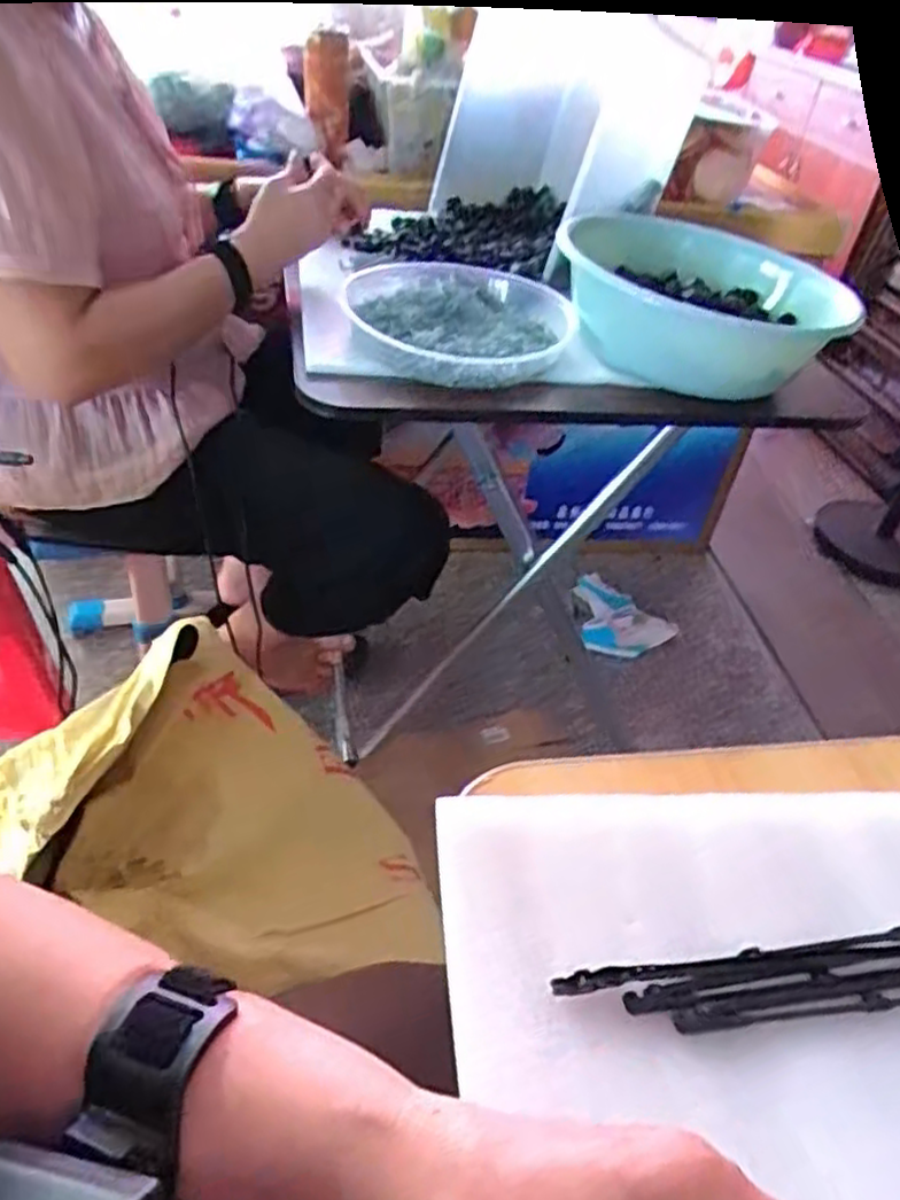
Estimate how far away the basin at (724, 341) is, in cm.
84.3
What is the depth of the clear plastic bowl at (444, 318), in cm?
80.7
